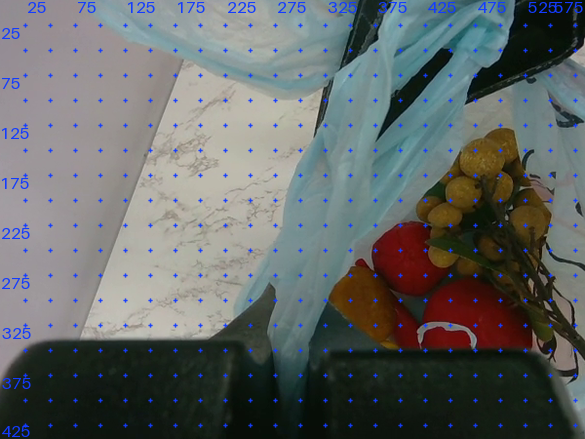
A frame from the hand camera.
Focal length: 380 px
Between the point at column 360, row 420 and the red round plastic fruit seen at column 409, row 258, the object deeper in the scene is the red round plastic fruit seen at column 409, row 258.
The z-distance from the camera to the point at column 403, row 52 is 9.4 centimeters.
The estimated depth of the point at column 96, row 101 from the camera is 52.1 centimeters.
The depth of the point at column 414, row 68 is 9.6 centimeters.
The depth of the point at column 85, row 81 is 50.6 centimeters.
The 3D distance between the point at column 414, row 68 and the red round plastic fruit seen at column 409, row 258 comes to 24.9 centimeters.
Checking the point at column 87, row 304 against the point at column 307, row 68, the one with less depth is the point at column 307, row 68.
